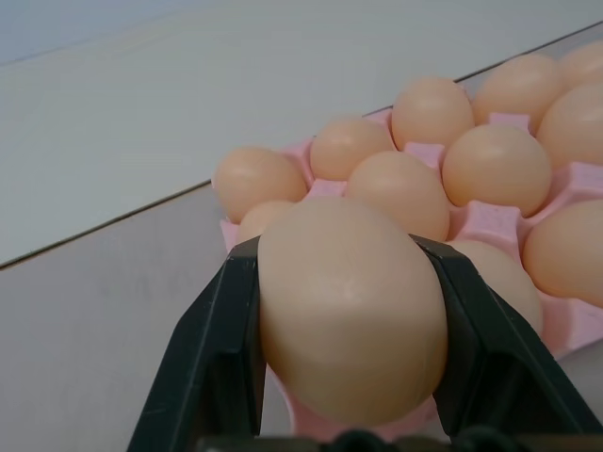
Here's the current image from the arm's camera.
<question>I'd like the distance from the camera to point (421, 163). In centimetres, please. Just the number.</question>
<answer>14.2</answer>
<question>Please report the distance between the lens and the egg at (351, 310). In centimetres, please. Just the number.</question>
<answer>6.6</answer>
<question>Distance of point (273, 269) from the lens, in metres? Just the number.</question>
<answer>0.073</answer>
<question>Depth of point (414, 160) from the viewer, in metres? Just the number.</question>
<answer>0.141</answer>
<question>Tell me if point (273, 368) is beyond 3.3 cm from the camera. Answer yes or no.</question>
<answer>Yes</answer>
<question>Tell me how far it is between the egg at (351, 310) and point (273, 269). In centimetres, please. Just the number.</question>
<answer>1.8</answer>
